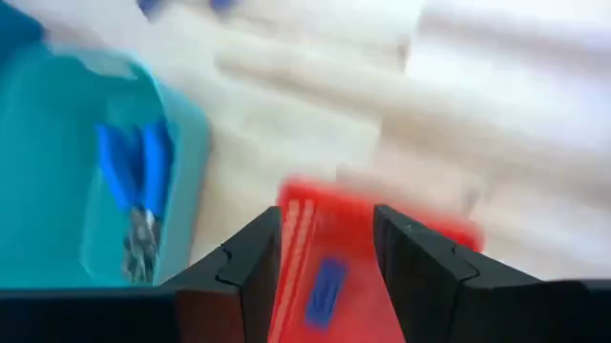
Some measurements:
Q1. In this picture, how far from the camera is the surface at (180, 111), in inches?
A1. Depth: 8.6 inches.

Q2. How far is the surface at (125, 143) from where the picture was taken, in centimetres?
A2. Looks like 25.5 centimetres.

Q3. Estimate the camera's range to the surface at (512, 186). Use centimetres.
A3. It's roughly 20.1 centimetres from the lens.

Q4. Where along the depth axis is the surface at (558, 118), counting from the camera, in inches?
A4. The surface at (558, 118) sits about 7.7 inches away.

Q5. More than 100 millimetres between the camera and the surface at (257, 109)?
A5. Yes

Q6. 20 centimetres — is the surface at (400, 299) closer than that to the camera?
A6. Yes

